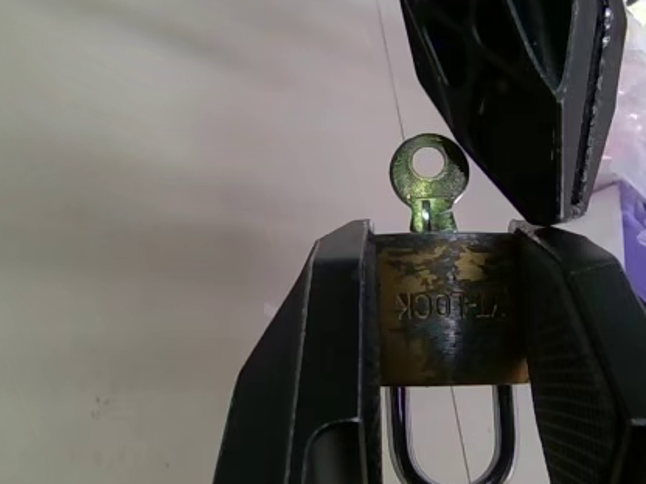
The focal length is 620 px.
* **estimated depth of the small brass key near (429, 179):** 10 cm
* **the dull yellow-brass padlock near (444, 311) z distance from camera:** 9 cm
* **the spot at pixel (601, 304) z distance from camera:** 7 cm
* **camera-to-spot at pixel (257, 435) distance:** 6 cm
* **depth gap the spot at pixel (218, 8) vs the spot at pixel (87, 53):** 7 cm
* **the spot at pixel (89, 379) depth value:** 19 cm
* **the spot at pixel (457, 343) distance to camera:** 9 cm
